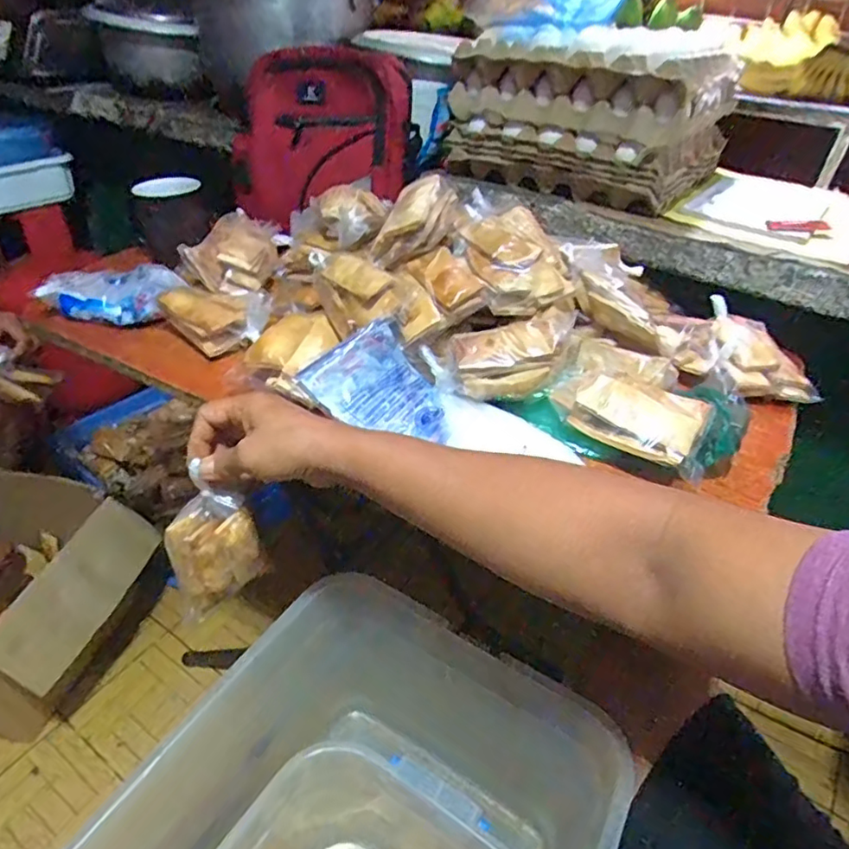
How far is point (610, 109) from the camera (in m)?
0.67
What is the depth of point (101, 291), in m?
0.62
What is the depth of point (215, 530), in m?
0.47
